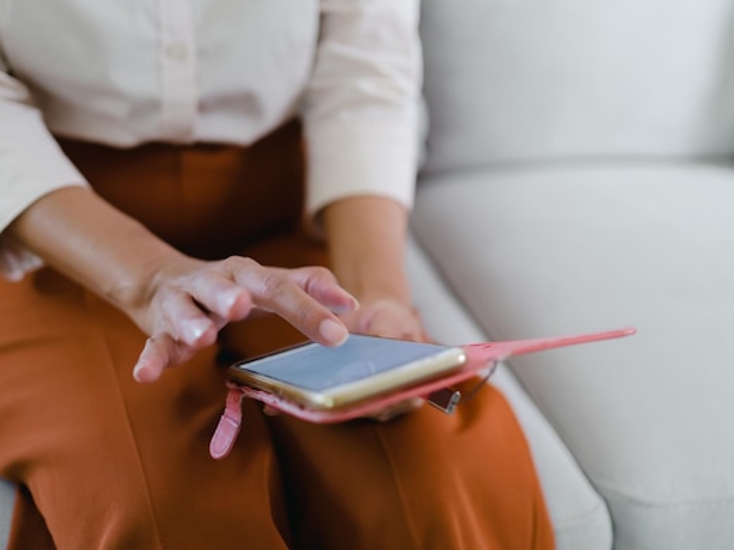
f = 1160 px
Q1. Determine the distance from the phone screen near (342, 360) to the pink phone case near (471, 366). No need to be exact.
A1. around 8 centimetres

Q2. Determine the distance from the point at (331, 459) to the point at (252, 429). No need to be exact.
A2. around 6 centimetres

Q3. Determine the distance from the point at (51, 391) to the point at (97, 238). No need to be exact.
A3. around 12 centimetres

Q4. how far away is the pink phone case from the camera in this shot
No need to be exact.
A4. around 66 centimetres

